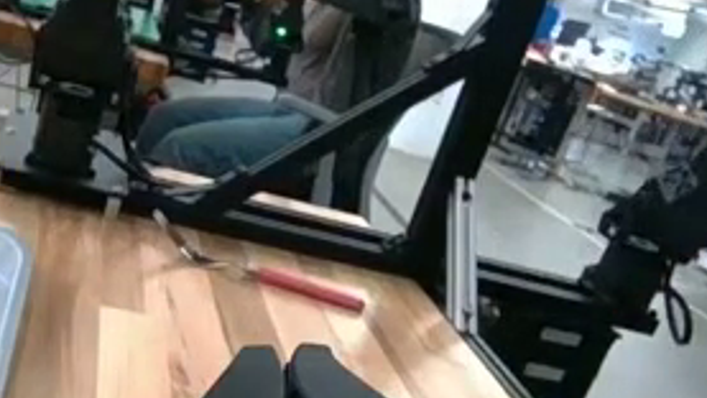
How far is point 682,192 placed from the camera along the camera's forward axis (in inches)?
35.68

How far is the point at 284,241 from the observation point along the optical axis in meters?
0.787

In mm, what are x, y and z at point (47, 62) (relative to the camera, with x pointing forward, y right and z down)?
(684, -263, -118)

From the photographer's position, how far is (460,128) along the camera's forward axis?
815 millimetres

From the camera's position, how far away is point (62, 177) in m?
0.708

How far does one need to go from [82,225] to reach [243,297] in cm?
15.2

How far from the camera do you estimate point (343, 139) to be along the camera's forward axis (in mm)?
782

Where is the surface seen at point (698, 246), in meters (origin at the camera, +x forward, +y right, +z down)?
(0.921, 0.353, 0.051)

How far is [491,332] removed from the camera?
34.71 inches

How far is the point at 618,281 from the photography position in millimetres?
942

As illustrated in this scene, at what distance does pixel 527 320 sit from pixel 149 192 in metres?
0.416

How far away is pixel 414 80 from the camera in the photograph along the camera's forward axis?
790 millimetres

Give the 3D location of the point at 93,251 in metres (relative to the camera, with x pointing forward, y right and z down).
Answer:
(0.629, -0.206, 0.041)

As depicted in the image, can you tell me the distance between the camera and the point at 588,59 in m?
5.558
